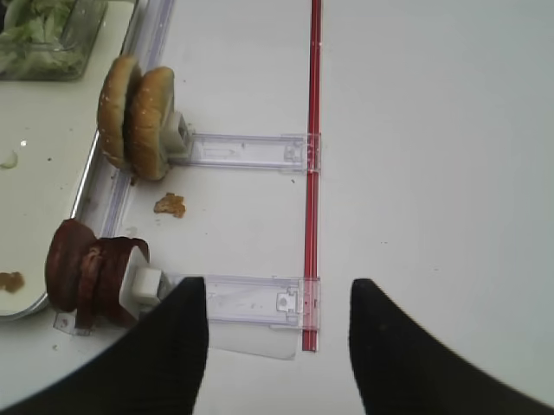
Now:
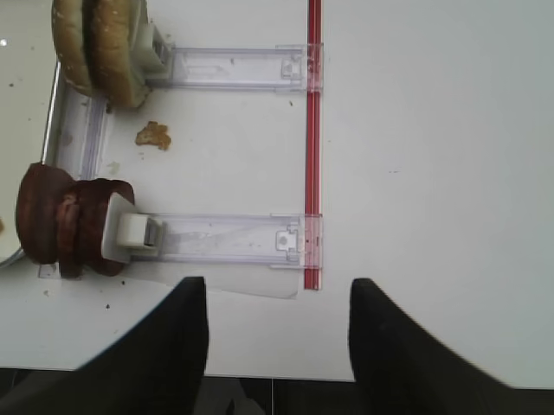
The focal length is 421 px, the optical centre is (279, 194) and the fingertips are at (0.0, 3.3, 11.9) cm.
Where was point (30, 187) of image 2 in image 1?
[61, 239]
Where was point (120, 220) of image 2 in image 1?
[137, 273]
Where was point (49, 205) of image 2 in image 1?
[75, 256]
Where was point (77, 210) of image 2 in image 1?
[100, 261]
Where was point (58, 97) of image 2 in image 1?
[91, 166]
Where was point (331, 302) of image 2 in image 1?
[328, 364]
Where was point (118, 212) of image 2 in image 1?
[135, 265]
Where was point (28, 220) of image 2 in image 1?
[56, 267]
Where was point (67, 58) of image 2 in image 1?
[107, 133]
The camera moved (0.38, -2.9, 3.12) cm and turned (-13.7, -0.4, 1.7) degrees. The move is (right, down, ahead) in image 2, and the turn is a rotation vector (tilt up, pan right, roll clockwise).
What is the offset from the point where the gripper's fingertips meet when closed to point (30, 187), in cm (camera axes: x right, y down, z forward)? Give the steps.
Same point in image 1: (61, 239)
Lens distortion: small
With the camera's turn undone = (61, 239) rotated by (13.7, 0.4, -1.7) degrees = (64, 144)
Disparity in y = 144 - 187 = -43 px
Pixels from centre = 144 - 194 = -50 px
Depth = (focal length * move down - pixels from centre * move ahead) / disparity = (421 * (-2.9) - (-50) * 3.12) / (-43) = (-1220.9 - (-156)) / (-43) = -1064.9 / (-43) = 24.8 cm
Right of the camera: about -14.5 cm
Down from the camera: about -0.4 cm
Offset = (right, down, depth) - fingertips = (-14.5, -0.4, 24.8) - (0.0, 3.3, 11.9) = (-14.5, -3.7, 12.9) cm
Between the fingers? no
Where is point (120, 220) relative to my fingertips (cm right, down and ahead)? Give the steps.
Same point in image 1: (137, 273)
Lens distortion: small
With the camera's turn undone = (137, 273) rotated by (13.7, 0.4, -1.7) degrees = (144, 175)
Disparity in y = 175 - 220 = -45 px
Pixels from centre = 175 - 194 = -19 px
Depth = (focal length * move down - pixels from centre * move ahead) / disparity = (421 * (-2.9) - (-19) * 3.12) / (-45) = (-1220.9 - (-59.28)) / (-45) = -1161.62 / (-45) = 25.8 cm
Right of the camera = (x - centre x) * depth / focal length = (120 - 279) * 25.8 / 421 = -9.7 cm
Down from the camera = (y - centre y) * depth / focal length = (220 - 194) * 25.8 / 421 = 1.6 cm
Offset = (right, down, depth) - fingertips = (-9.7, 1.6, 25.8) - (0.0, 3.3, 11.9) = (-9.7, -1.7, 13.9) cm
Between the fingers? no
